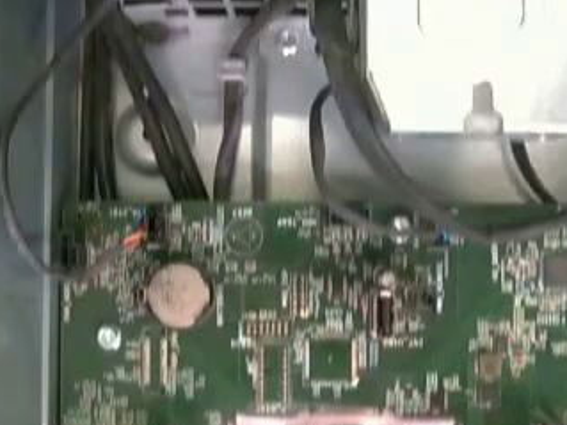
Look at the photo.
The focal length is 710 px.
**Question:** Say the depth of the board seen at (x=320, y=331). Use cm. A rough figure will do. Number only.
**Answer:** 23

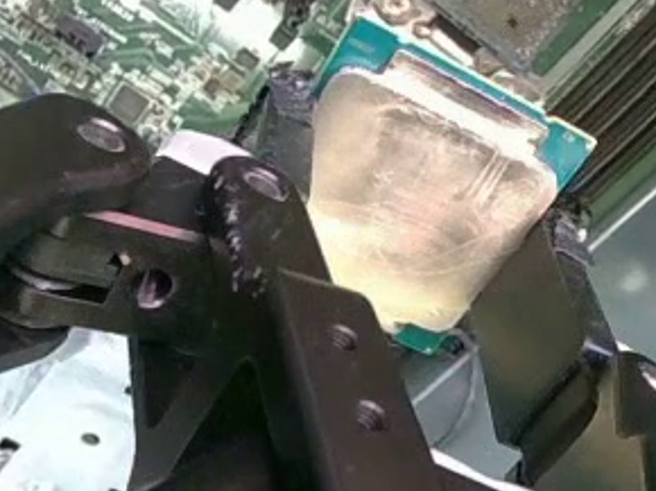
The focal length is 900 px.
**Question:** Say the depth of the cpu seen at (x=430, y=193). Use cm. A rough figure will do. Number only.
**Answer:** 15

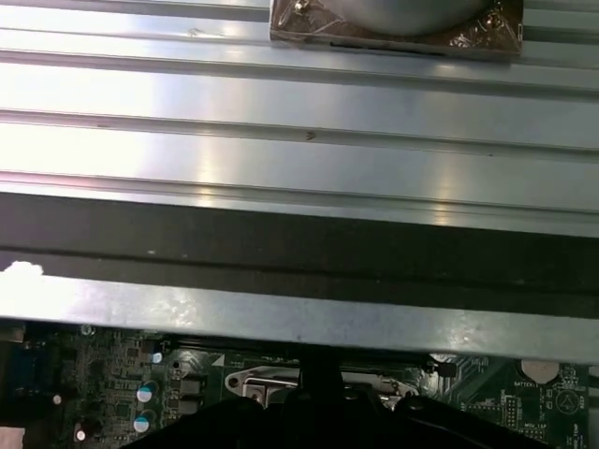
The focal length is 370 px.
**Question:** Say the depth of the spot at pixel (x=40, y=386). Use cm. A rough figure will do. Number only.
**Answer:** 19

